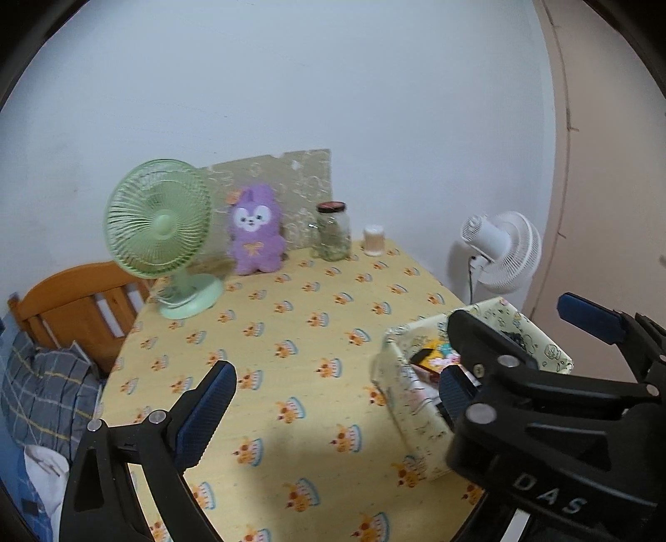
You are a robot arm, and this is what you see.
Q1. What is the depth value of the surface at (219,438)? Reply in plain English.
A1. It's about 26.1 centimetres away.

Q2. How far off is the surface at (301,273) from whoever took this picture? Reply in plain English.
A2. The surface at (301,273) sits about 61.2 centimetres away.

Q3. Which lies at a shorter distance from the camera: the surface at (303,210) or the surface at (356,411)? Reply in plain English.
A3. The surface at (356,411) sits closer.

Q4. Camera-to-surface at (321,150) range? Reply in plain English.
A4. About 61.1 centimetres from the camera.

